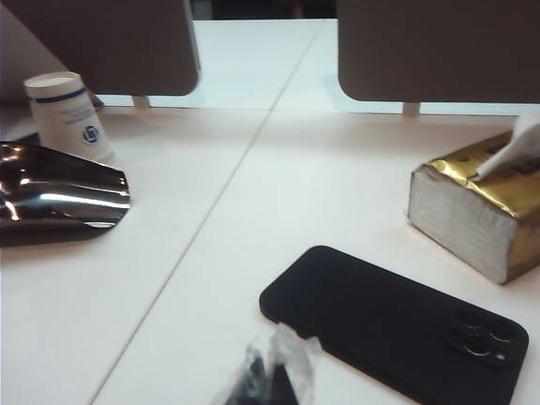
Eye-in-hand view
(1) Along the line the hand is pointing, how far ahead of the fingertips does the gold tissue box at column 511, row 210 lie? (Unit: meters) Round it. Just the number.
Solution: 0.18
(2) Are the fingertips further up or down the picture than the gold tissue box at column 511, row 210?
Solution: down
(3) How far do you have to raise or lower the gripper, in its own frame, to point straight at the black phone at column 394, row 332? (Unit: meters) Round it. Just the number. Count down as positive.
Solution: +0.12
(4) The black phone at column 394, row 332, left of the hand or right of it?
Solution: right
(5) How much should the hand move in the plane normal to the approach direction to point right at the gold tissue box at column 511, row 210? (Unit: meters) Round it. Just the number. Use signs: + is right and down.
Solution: (+0.14, +0.06)
